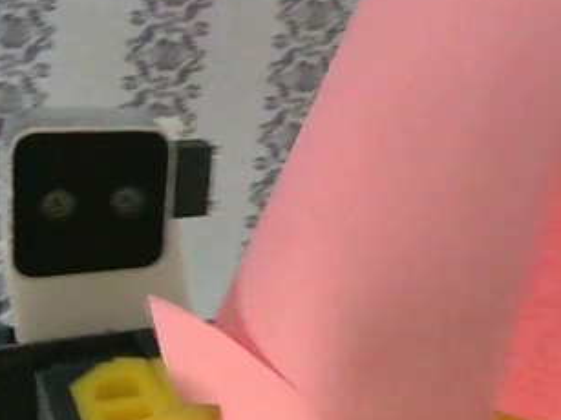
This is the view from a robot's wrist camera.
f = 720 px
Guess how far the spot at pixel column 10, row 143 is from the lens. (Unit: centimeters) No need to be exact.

19cm

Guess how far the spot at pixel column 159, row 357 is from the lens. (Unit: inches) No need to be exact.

8in

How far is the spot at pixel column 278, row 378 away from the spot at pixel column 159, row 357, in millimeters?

89mm

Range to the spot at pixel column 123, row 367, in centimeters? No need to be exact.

18cm

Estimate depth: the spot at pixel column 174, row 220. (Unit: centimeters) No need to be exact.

21cm

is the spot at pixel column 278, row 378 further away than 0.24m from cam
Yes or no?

no

